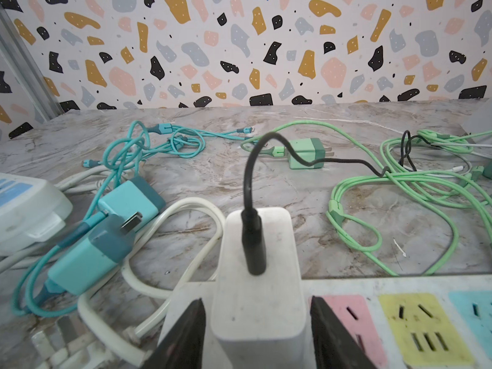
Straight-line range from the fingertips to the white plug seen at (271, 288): 1.2 in.
